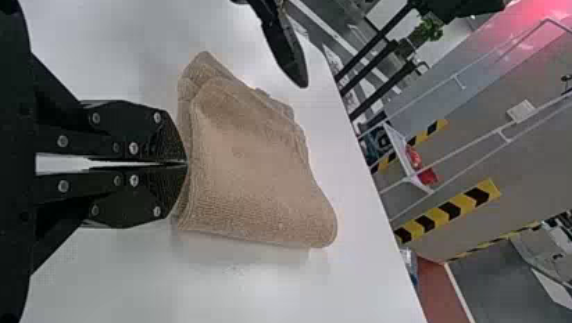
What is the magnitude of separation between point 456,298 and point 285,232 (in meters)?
2.82

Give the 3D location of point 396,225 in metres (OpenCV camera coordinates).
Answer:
(0.826, 0.478, 2.243)

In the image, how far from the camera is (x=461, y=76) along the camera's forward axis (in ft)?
7.56

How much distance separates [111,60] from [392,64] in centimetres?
838.1

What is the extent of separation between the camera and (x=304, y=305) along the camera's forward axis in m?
0.30

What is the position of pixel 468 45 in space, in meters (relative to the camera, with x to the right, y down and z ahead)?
(1.492, -0.953, 2.435)

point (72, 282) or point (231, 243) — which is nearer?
point (72, 282)

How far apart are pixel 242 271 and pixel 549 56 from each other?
8.085 ft

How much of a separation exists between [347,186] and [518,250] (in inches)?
257.83

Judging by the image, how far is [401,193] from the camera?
227.9cm

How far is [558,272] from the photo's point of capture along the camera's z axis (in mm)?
6193

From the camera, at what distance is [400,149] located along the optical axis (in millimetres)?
2114

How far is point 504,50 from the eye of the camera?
6.890ft

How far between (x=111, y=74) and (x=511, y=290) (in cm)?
480.0

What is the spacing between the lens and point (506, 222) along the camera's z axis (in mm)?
2139

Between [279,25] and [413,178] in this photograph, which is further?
[413,178]

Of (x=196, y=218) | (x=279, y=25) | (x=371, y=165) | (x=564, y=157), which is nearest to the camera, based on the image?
(x=196, y=218)

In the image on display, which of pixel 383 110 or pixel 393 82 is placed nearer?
pixel 393 82

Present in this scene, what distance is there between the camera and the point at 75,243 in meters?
0.20

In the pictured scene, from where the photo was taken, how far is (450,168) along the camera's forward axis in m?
2.04

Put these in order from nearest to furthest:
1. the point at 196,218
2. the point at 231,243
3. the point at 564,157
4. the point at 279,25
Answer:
1. the point at 196,218
2. the point at 231,243
3. the point at 279,25
4. the point at 564,157

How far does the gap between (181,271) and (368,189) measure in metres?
0.38

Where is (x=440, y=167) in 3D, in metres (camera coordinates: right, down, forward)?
(1.081, 0.039, 2.089)
